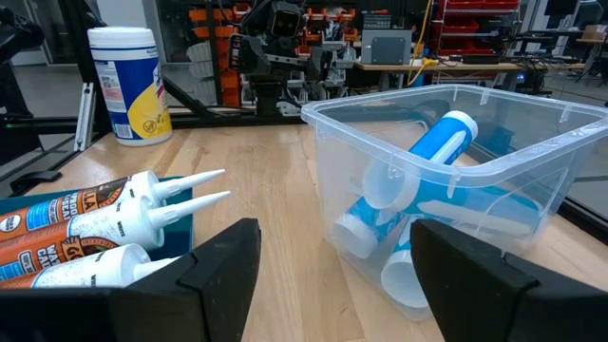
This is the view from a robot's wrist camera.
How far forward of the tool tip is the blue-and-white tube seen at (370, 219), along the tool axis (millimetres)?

142 mm

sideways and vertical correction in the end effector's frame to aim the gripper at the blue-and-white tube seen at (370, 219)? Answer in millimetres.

Right 46 mm and down 77 mm

